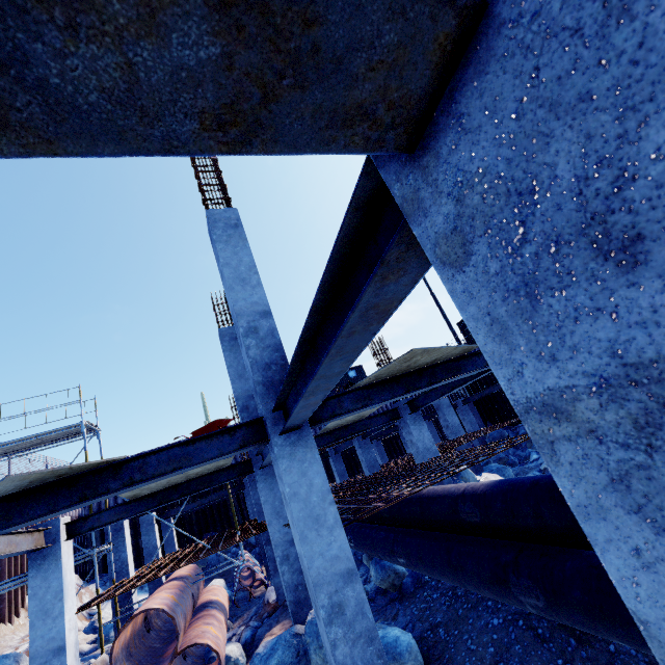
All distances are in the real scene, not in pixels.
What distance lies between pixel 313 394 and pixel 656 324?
112 inches

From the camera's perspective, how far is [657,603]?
2.01 ft

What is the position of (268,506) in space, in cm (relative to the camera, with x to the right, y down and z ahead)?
(-170, 462, 882)

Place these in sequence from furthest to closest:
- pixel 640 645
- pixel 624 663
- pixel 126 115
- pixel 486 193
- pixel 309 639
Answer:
pixel 309 639
pixel 624 663
pixel 640 645
pixel 486 193
pixel 126 115

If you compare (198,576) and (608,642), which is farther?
(198,576)

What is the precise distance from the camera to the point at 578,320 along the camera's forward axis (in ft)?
2.08

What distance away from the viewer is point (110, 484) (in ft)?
14.3

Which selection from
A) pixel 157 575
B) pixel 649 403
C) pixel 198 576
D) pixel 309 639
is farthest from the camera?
pixel 198 576

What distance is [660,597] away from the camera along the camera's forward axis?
606 mm

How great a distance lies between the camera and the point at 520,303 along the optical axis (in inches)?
29.1

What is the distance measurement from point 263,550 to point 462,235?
64.7 feet

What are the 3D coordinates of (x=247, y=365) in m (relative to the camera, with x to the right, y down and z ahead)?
(-1.40, 0.54, 5.51)

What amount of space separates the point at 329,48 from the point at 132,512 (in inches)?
410

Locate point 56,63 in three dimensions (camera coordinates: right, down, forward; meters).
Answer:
(-0.43, -0.42, 0.52)

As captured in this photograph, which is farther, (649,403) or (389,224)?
(389,224)

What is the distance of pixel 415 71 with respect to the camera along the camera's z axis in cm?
73

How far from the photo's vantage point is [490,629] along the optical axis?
530 centimetres

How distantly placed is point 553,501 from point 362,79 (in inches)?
170

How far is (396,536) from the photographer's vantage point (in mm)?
6789

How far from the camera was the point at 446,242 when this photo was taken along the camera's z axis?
903 mm

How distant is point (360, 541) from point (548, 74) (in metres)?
9.83

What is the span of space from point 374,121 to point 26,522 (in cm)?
550

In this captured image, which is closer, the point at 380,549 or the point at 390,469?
the point at 380,549
